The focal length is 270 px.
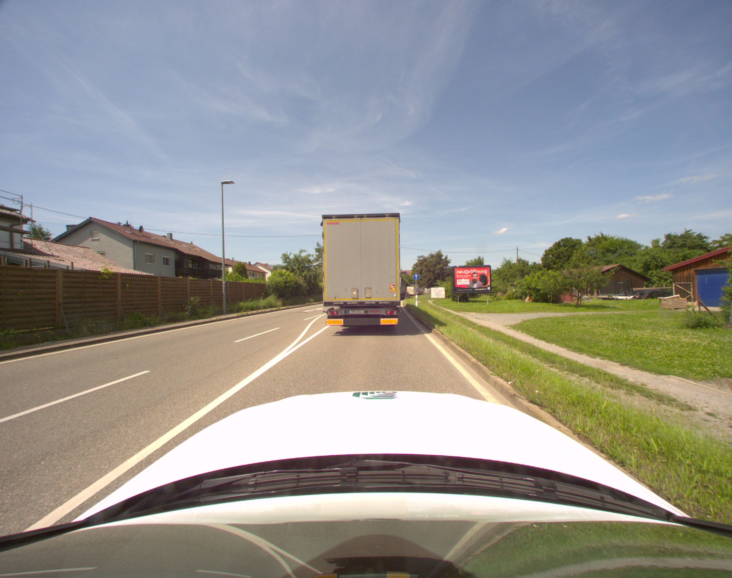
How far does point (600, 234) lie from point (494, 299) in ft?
114

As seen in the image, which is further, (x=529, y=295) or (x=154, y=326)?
(x=529, y=295)

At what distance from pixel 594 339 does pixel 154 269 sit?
43.1 meters

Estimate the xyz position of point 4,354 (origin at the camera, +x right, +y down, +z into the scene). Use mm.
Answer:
(-8674, 1562, 6475)

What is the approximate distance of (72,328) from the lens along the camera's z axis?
28.0 feet

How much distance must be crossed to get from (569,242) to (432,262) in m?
36.3

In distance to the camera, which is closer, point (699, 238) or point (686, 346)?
point (686, 346)

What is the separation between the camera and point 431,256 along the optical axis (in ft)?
174

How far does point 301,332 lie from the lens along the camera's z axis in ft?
33.1

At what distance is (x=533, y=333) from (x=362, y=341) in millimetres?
7381

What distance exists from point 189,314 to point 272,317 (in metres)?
3.90

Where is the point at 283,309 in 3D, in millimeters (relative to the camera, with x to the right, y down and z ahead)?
(-6730, 1709, 21132)

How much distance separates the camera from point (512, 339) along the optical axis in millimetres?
9474

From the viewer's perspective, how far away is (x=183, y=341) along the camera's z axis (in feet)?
27.7

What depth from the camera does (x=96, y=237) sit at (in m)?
31.5

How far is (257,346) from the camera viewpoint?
7576 mm

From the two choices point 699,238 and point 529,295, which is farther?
point 699,238

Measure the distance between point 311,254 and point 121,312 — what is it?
916 inches

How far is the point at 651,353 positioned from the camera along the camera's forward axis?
718cm

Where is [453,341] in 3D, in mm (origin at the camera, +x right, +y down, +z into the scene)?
(2121, 1391, 7075)

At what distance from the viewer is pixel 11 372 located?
533cm

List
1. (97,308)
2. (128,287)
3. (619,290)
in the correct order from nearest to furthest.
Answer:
(97,308) < (128,287) < (619,290)

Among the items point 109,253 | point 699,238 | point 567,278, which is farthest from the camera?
point 699,238
